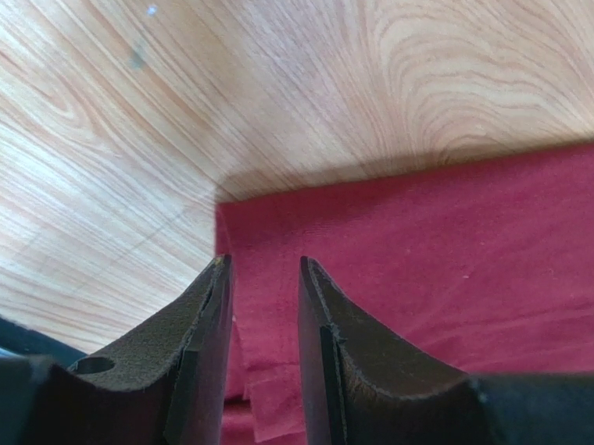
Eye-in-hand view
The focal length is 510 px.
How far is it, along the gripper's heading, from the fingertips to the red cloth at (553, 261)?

The red cloth is 0.048 m ahead.

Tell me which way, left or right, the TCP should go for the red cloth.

Hmm, right.

